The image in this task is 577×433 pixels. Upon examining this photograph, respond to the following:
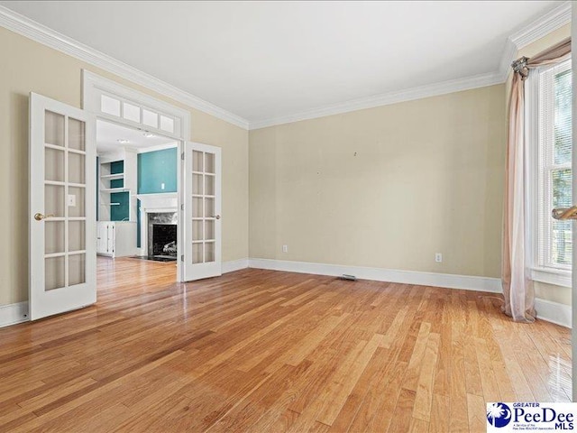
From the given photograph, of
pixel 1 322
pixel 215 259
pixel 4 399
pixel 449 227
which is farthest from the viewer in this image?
pixel 215 259

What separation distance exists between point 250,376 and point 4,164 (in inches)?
112

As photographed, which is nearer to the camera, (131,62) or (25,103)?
(25,103)

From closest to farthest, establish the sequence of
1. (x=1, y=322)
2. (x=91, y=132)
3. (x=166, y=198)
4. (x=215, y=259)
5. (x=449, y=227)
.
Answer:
(x=1, y=322) → (x=91, y=132) → (x=449, y=227) → (x=215, y=259) → (x=166, y=198)

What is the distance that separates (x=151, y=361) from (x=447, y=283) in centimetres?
362

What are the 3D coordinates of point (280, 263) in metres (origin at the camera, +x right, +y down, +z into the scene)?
(-0.14, 0.86, 5.17)

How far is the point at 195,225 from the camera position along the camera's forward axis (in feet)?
14.5

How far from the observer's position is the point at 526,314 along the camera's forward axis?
2.72 meters

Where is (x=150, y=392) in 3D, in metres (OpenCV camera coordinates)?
(-0.75, 0.95, 1.55)

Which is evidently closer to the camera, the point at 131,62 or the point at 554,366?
the point at 554,366

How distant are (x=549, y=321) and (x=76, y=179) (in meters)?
4.85

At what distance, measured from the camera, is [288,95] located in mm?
4281

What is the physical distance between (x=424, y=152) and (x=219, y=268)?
3547mm

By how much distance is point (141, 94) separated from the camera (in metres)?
3.66

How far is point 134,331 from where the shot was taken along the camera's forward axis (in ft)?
7.88

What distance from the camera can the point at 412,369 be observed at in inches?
71.1

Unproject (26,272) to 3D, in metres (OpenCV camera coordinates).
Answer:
(-2.44, 0.53, 2.67)

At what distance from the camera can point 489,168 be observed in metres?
3.61

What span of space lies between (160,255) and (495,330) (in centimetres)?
672

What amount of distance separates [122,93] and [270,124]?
2509 mm

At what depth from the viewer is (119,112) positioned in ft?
11.4

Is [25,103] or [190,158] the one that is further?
[190,158]

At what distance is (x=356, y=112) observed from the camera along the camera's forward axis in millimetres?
4500
